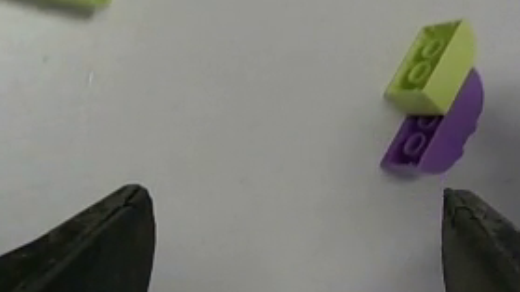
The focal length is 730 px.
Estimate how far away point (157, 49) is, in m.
0.319
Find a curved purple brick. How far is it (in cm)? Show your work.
Pixel: (429, 142)
Opposite edges: (398, 172), (482, 88)
Apparent size = sqrt((482 - 398)^2 + (172 - 88)^2) = 119 px
Real size ≈ 6.2 cm
Depth = focal length * real size / apparent size = 730 * 6.2 / 119 = 38.0 cm
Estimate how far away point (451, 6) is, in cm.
41.3
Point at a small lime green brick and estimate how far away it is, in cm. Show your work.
Pixel: (429, 79)
Opposite edges: (409, 113), (462, 21)
Apparent size = sqrt((462 - 409)^2 + (113 - 21)^2) = 106 px
Real size ≈ 5.4 cm
Depth = focal length * real size / apparent size = 730 * 5.4 / 106 = 37.2 cm
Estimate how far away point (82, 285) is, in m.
0.107
